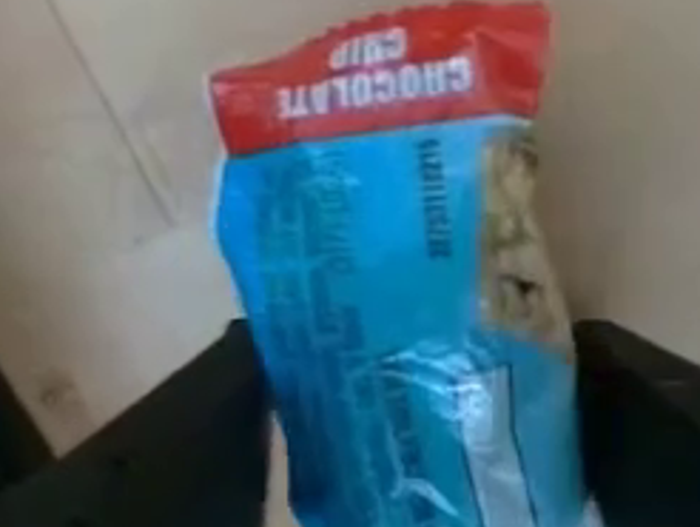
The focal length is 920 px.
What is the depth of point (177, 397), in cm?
8.1
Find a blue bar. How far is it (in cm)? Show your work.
Position in the image: (402, 351)
Edge pixels: (270, 396), (574, 349)
Span in the image = sqrt((574 - 270)^2 + (396 - 349)^2) = 308 px
True span ≈ 3.0 cm
Distance = focal length * true span / span in the image = 920 * 3.0 / 308 = 9.0 cm
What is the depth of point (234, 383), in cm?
8.5
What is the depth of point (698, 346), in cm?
10.8
